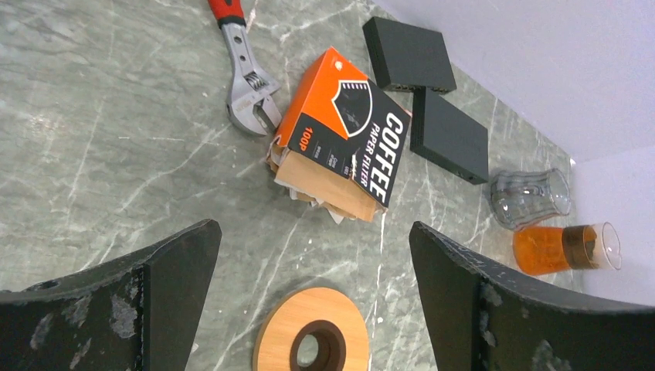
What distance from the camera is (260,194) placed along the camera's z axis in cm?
33.6

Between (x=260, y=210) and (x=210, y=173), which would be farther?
(x=260, y=210)

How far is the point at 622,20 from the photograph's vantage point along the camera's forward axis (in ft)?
1.593

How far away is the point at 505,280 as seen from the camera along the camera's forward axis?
3.18 inches

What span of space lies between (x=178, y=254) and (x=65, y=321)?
0.155 feet

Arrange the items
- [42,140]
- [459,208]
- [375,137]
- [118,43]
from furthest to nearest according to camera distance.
[459,208] > [375,137] > [118,43] > [42,140]

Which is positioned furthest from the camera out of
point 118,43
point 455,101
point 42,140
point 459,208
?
point 455,101

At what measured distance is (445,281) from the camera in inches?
4.14

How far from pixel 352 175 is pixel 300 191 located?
0.171ft

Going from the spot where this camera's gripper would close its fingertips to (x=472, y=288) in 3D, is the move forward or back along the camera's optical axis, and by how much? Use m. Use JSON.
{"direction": "back", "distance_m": 0.063}

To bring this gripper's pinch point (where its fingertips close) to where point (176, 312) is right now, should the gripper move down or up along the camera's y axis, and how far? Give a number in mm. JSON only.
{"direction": "down", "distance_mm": 23}

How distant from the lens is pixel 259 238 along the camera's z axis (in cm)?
32.5

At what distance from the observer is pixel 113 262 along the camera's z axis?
0.094m

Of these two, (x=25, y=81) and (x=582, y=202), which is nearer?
(x=25, y=81)

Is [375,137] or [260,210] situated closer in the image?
[260,210]

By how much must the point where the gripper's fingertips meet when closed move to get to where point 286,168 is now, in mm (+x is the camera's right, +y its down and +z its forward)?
(-30, -35, 157)

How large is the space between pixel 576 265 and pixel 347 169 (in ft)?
1.425

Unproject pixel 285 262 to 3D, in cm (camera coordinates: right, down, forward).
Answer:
(-4.1, 7.5, 33.5)

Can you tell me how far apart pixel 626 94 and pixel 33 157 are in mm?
876

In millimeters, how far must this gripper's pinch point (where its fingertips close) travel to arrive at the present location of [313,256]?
213

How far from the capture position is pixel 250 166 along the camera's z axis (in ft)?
1.100

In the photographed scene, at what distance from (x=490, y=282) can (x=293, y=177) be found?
0.794 ft

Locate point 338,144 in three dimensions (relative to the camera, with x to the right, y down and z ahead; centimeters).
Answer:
(1.2, -4.3, 33.2)

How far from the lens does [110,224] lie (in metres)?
0.259

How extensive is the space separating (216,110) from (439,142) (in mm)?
312

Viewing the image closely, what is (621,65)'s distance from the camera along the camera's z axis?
0.559 m

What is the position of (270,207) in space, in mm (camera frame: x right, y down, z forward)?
(-57, 20, 339)
